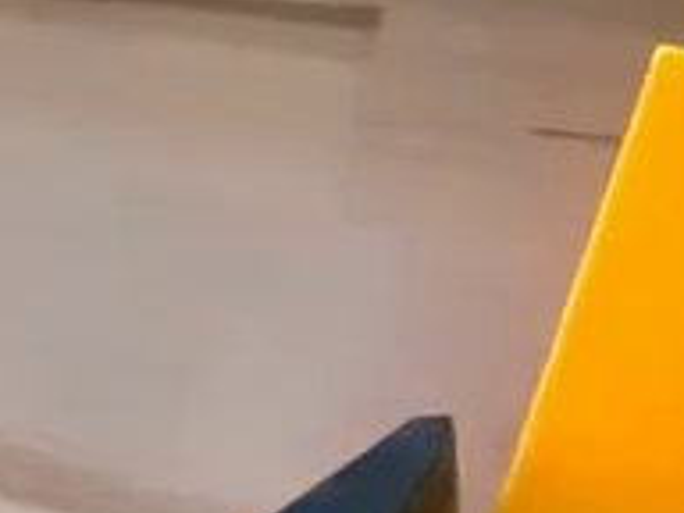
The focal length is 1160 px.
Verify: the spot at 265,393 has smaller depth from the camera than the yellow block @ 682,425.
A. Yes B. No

B

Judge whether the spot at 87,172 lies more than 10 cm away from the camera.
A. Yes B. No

A

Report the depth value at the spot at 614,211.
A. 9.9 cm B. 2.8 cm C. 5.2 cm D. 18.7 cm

A

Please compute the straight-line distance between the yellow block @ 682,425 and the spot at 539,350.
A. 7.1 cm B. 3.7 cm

B

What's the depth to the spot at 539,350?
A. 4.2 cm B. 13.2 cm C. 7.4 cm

B

